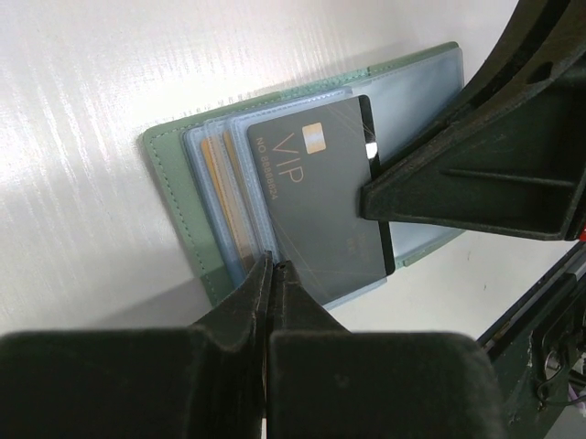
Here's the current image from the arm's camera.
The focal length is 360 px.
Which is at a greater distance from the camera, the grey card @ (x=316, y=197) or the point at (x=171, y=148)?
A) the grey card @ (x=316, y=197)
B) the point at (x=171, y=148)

A

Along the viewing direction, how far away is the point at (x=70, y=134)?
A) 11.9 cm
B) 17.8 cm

A

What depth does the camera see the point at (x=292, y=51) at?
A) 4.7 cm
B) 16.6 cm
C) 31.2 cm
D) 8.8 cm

B

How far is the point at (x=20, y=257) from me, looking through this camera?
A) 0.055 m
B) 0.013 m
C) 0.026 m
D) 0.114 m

D

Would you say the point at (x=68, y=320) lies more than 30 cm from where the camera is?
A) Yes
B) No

B

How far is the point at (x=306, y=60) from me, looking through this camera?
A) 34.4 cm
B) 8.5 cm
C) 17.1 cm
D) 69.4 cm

C

